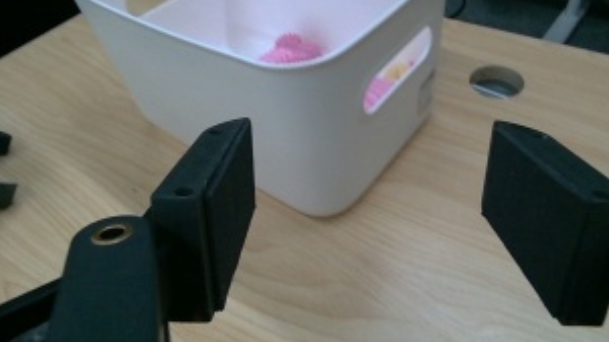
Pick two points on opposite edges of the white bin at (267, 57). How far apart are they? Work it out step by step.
Physical size ≈ 25.4 cm
Edge pixels: (96, 32), (432, 81)
Apparent size = √((432 - 96)² + (81 - 32)²) = 340 px
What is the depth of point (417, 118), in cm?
35.3
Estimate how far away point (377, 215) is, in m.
0.32
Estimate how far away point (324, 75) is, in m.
0.22
